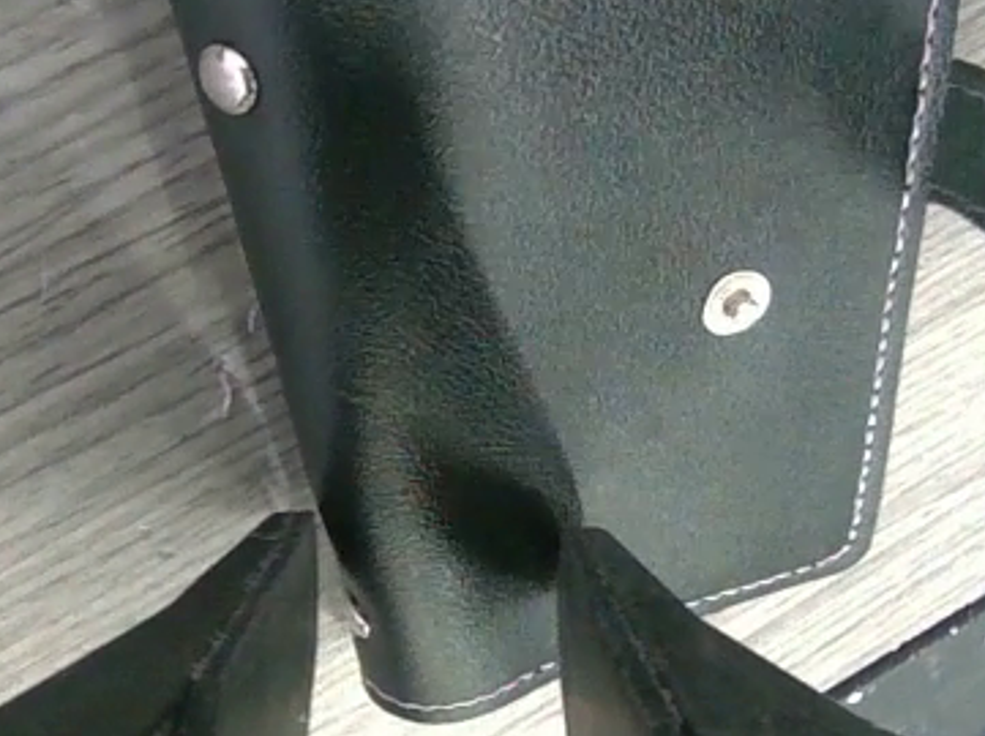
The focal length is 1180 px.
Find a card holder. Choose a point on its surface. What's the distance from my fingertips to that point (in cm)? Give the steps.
Where the fingertips would meet: at (427, 547), depth ≈ 14.9 cm
Card holder: at (577, 69), depth ≈ 11.4 cm
Ahead = object depth − fingertip depth = 11.4 − 14.9 = -3.5 cm
Right of the fingertips ≈ 1.5 cm
Down from the fingertips ≈ -5.1 cm
Straight-line distance = √(ahead² + right² + down²) = √((-3.5)² + 1.5² + (-5.1)²) = 6.4 cm
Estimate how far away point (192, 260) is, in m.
0.135
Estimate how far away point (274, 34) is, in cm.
10.6
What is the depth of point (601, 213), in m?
0.124
